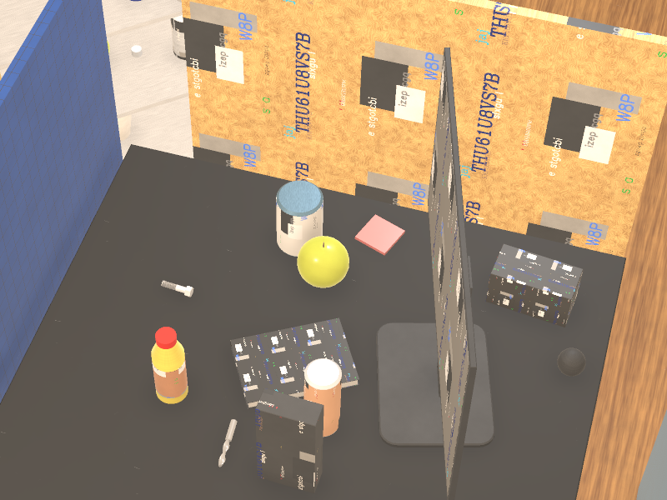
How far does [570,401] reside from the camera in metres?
2.24

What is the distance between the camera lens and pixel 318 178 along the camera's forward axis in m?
2.95

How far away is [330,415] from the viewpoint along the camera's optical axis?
2151 millimetres

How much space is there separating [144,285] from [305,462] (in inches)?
17.90

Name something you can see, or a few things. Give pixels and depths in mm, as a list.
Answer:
- monitor (417, 341): 2295 mm
- box (289, 440): 2044 mm

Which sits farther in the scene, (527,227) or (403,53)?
(527,227)

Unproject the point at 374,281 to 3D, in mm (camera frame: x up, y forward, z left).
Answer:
(-50, 2378, -66)

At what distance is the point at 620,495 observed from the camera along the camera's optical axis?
2.93 meters

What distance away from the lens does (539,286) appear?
228.7 cm

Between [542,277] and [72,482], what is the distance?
768 millimetres

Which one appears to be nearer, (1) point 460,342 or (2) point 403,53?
(1) point 460,342

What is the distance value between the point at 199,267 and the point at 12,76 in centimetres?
47.8

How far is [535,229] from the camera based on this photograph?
288.5 centimetres

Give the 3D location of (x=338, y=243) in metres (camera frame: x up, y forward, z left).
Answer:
(0.010, 2.338, -0.008)

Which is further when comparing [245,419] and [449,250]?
[245,419]

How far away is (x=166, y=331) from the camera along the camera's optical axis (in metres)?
2.13

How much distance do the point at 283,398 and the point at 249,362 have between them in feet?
0.80

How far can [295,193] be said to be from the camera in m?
2.34
